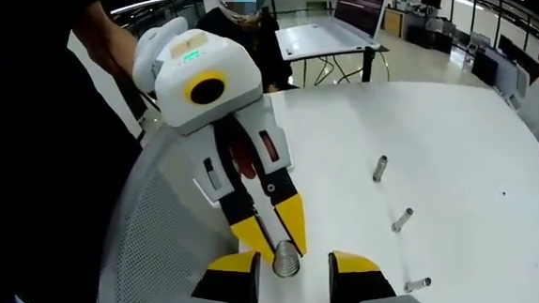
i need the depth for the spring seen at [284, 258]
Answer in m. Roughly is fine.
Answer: 0.14
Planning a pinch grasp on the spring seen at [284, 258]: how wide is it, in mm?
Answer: 18
